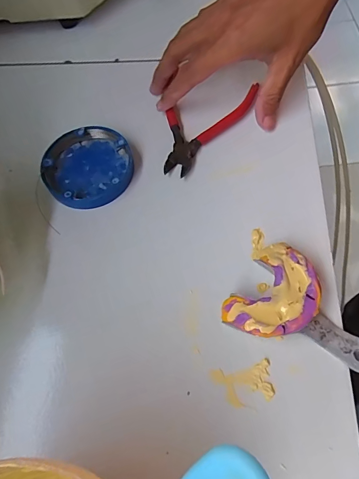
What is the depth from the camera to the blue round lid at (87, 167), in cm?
30.7
